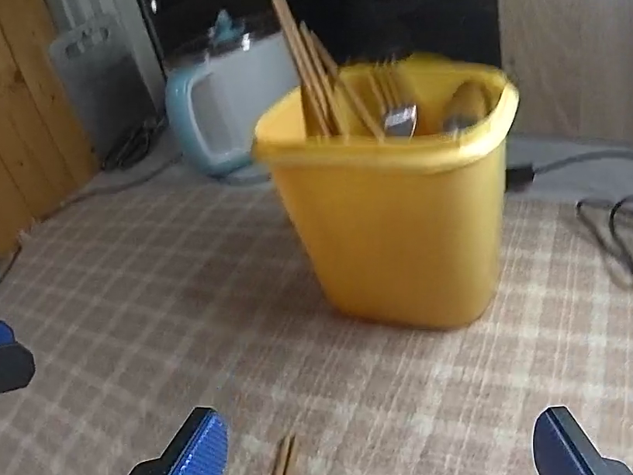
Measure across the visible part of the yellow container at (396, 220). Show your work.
True size ≈ 12.8 cm
Edge pixels: (271, 175), (502, 200)
Apparent size = √((502 - 271)² + (200 - 175)²) = 232 px
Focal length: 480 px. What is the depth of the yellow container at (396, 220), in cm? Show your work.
Distance = focal length · true size / apparent size = 480 · 12.8 / 232 = 26.5 cm
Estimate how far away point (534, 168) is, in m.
0.44
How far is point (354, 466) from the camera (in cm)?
25.3
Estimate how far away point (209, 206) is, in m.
0.49
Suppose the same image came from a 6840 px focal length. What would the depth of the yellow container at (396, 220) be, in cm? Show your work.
Distance = focal length · true size / apparent size = 6840 · 12.8 / 232 = 377.4 cm
